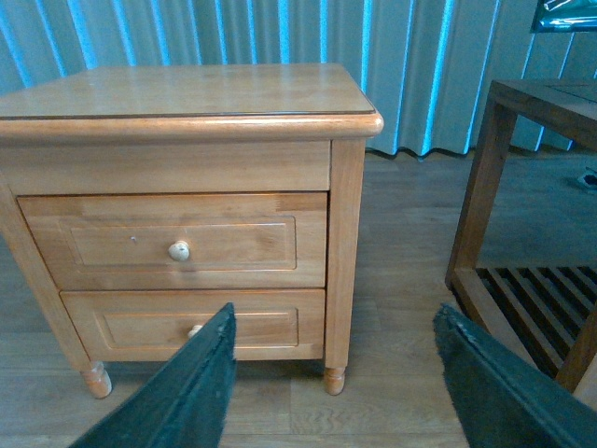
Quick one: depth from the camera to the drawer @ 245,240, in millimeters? The depth is 474 mm.
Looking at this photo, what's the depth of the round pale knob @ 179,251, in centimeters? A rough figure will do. About 46 cm.
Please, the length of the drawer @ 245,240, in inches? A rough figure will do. I make the drawer @ 245,240 about 15 in.
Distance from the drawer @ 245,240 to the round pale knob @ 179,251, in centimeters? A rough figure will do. I get 8 cm.
